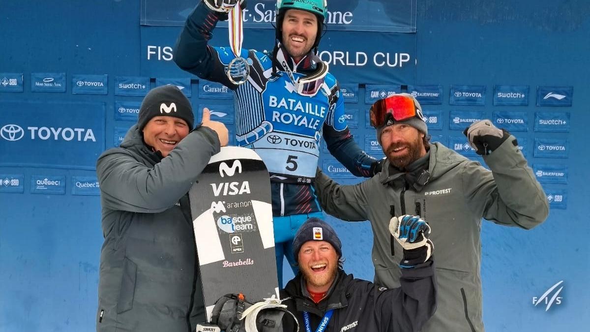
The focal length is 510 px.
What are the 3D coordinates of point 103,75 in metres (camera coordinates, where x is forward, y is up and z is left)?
(4.31, 0.76, 1.60)

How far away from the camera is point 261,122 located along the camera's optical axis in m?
2.51

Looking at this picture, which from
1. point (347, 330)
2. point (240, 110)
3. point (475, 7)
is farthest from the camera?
point (475, 7)

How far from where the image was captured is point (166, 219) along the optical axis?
2062mm

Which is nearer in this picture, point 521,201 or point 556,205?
point 521,201

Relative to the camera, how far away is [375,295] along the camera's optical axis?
2.22 meters

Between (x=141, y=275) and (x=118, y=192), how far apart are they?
328mm

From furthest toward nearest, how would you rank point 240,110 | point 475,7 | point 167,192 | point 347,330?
point 475,7, point 240,110, point 347,330, point 167,192

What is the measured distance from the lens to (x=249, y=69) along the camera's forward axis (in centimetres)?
248

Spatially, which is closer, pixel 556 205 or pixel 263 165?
pixel 263 165

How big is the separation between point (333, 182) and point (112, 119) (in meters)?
2.39

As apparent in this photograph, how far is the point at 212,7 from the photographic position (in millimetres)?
2102

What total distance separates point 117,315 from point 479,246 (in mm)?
1591

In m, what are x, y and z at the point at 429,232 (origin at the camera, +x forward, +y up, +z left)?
(2.02, -0.26, -0.53)

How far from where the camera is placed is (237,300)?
2.08 m

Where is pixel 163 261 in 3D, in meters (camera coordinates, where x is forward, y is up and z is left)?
(1.98, -0.37, 0.51)

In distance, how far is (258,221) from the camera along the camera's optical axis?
229 centimetres

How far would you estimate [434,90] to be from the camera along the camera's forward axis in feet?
14.2

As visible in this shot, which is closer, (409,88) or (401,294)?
(401,294)

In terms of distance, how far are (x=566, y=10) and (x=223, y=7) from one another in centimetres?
345

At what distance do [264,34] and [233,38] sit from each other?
208cm

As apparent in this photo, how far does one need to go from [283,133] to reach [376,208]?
0.58 metres

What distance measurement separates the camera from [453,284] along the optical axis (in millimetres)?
2213
